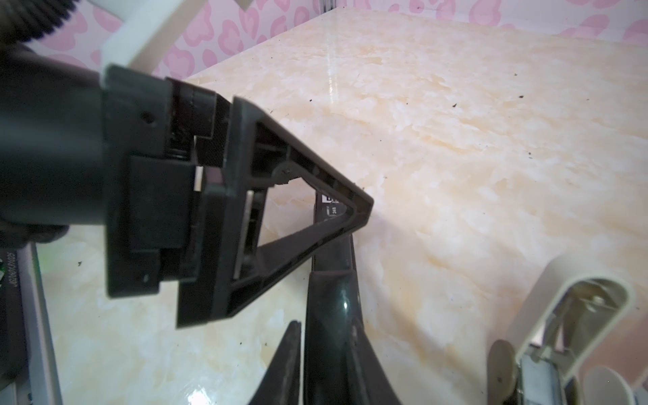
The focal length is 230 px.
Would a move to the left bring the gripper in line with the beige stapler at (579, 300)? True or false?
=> False
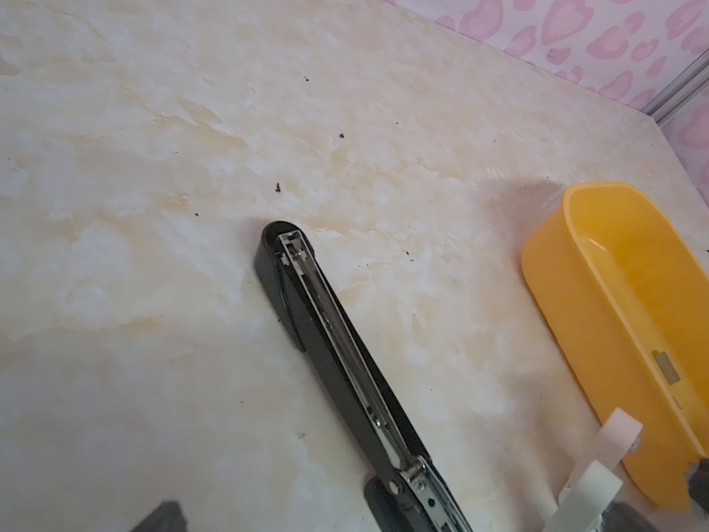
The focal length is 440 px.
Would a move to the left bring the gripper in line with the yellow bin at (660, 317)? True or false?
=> False
